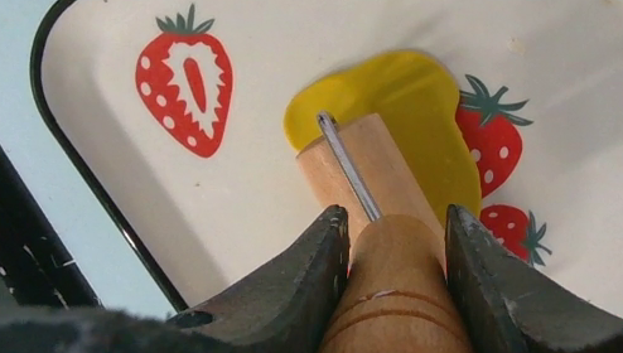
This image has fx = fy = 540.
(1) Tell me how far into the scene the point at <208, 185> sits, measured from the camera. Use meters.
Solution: approximately 0.268 m
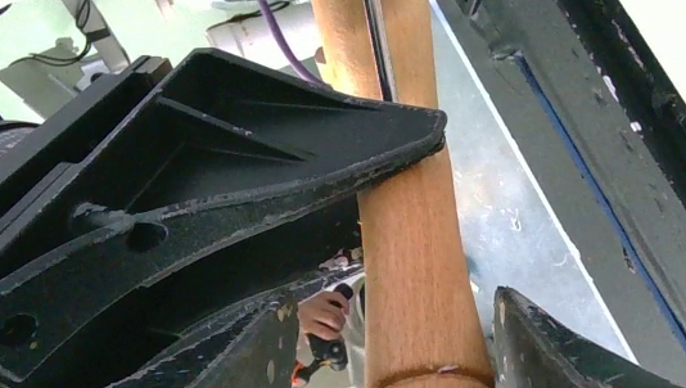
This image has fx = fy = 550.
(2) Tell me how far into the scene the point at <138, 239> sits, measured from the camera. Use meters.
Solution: approximately 0.140 m
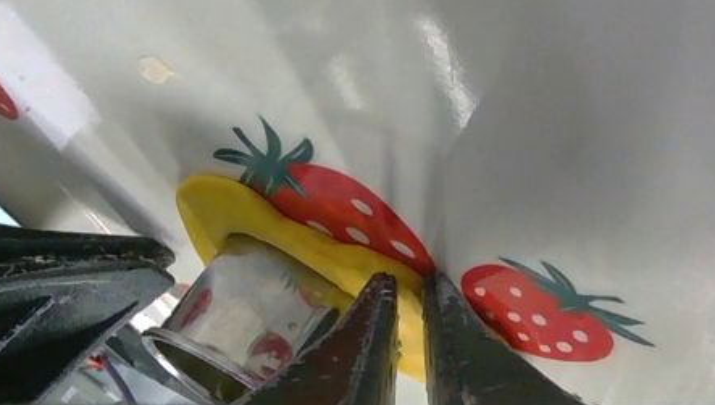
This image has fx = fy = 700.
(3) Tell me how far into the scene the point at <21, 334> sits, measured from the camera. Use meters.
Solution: approximately 0.230 m
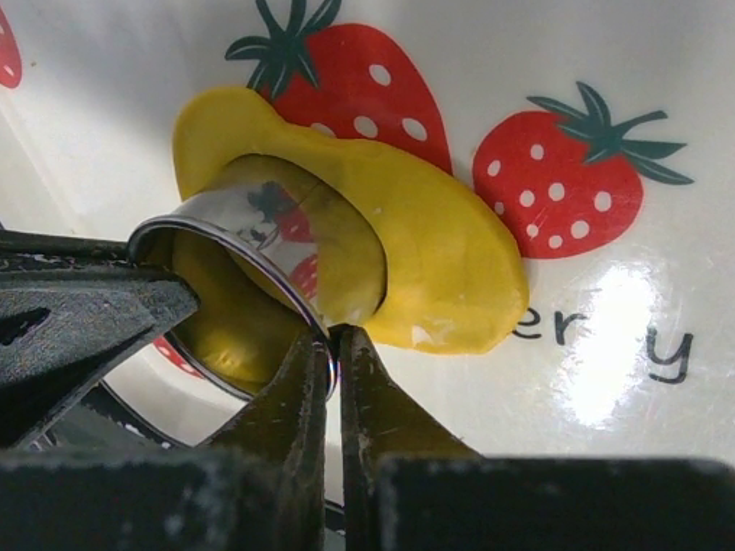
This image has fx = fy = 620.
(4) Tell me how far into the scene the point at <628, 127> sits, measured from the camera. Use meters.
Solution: approximately 0.109 m
